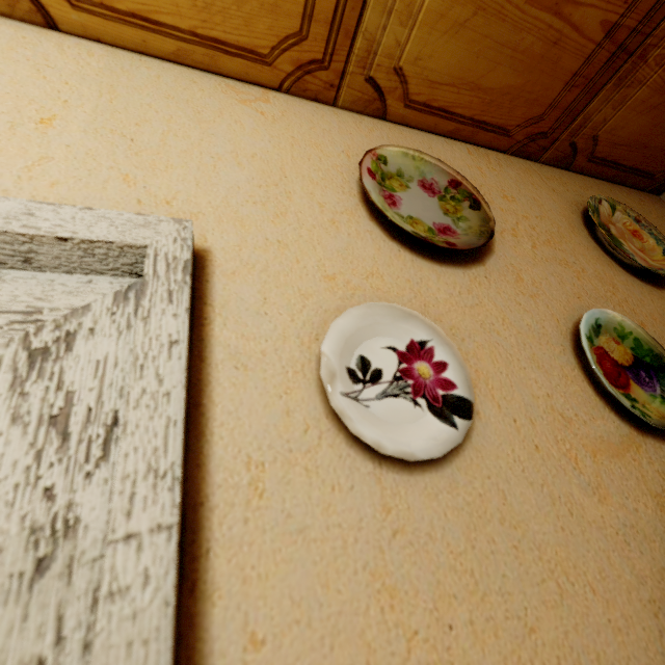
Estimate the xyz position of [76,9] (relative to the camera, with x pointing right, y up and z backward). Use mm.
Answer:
(-560, 705, -727)

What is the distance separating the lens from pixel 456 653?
0.39 metres

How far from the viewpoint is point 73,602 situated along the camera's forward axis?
1.02 feet

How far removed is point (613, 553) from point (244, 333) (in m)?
0.68

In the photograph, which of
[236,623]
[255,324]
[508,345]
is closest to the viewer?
[236,623]

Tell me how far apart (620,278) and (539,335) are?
515 millimetres

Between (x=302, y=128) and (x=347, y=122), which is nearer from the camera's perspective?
(x=302, y=128)

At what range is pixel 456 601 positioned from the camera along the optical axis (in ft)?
1.38

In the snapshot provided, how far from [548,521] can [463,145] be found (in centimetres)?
113

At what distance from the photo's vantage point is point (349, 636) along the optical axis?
1.21 feet

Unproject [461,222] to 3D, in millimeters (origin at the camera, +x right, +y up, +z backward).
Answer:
(331, 280, -850)

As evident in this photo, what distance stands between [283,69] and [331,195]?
1.40ft

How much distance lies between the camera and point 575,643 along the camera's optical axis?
44cm

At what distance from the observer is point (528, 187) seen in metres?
1.13

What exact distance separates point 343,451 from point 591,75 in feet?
4.48

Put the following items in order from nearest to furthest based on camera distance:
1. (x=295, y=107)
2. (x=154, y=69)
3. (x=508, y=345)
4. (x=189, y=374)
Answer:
(x=189, y=374) < (x=508, y=345) < (x=154, y=69) < (x=295, y=107)

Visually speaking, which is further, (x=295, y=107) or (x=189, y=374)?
(x=295, y=107)

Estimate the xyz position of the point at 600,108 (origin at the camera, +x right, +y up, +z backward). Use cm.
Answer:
(91, 76, -113)

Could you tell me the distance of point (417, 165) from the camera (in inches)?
35.4

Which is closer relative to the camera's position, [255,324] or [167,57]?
[255,324]

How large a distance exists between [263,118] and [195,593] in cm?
95

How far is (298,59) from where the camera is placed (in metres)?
0.87

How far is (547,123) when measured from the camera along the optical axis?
3.76 feet
